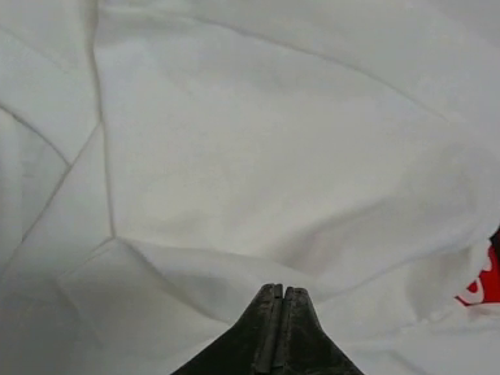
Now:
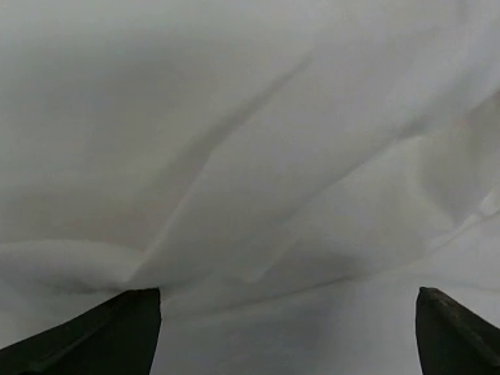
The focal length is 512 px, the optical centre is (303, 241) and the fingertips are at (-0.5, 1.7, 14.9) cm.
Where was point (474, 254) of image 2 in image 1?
[421, 342]
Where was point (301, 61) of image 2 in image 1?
[378, 202]
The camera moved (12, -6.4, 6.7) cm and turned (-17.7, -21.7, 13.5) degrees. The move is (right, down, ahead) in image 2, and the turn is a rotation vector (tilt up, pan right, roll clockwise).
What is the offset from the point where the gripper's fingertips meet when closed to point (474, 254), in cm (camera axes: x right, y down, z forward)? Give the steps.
Match in image 1: (421, 342)
Lens distortion: small
With the camera's turn undone = (421, 342) rotated by (17.7, 21.7, -13.5) degrees = (661, 123)
Shift in x = 661 - 474 = 187 px
Pixels from centre = 661 - 303 = 358 px
Depth = (focal length * move right - pixels from centre * move ahead) / shift = (512 * 12 - 358 * 6.7) / 187 = (6144 - 2398.6) / 187 = 3745.4 / 187 = 20.0 cm
Right of the camera = (x - centre x) * depth / focal length = (474 - 303) * 20.0 / 512 = 6.7 cm
Down from the camera = (y - centre y) * depth / focal length = (254 - 241) * 20.0 / 512 = 0.5 cm
From the fingertips = (right, down, depth) - fingertips = (6.7, 0.5, 20.0) - (-0.5, 1.7, 14.9) = (7.2, -1.2, 5.1) cm
Between the fingers? no
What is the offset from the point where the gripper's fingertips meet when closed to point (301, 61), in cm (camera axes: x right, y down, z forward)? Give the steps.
Match in image 1: (378, 202)
Lens distortion: small
With the camera's turn undone = (378, 202) rotated by (17.7, 21.7, -13.5) degrees = (580, -34)
Shift in x = 580 - 301 = 279 px
Pixels from centre = 580 - 303 = 277 px
Depth = (focal length * move right - pixels from centre * move ahead) / shift = (512 * 12 - 277 * 6.7) / 279 = (6144 - 1855.9) / 279 = 4288.1 / 279 = 15.4 cm
Right of the camera = (x - centre x) * depth / focal length = (301 - 303) * 15.4 / 512 = -0.1 cm
Down from the camera = (y - centre y) * depth / focal length = (61 - 241) * 15.4 / 512 = -5.4 cm
From the fingertips = (right, down, depth) - fingertips = (-0.1, -5.4, 15.4) - (-0.5, 1.7, 14.9) = (0.4, -7.1, 0.5) cm
Between the fingers? no
